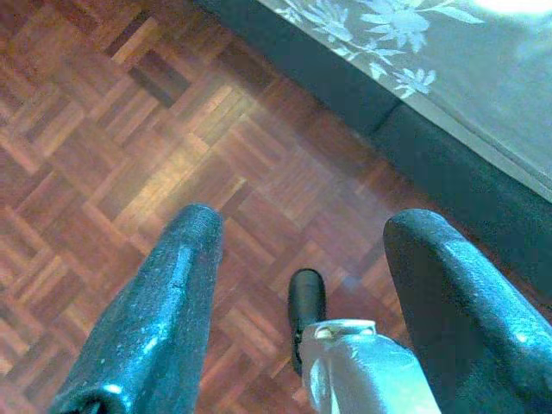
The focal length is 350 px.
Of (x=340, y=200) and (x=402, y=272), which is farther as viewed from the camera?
(x=340, y=200)

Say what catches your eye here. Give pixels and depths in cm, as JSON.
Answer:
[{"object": "parquet floor", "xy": [128, 128], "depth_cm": 71.2}]

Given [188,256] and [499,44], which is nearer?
[188,256]

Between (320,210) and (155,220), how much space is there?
33.0 cm

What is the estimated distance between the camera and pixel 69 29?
739 mm

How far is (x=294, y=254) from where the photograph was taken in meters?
0.680

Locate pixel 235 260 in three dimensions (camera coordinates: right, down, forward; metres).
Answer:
(-0.086, 0.102, 0.680)

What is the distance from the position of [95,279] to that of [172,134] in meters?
0.332

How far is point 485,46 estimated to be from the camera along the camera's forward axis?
11.56 inches

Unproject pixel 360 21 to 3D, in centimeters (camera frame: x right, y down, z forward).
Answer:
(8.7, -19.9, 36.3)

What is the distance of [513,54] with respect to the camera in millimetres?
284

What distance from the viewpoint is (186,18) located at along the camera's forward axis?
721mm

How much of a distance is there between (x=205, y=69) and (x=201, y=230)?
0.709m

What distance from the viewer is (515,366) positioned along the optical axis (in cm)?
5.4

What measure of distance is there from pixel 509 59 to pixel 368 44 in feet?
0.484

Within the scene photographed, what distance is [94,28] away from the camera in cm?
73.4

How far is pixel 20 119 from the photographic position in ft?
2.403
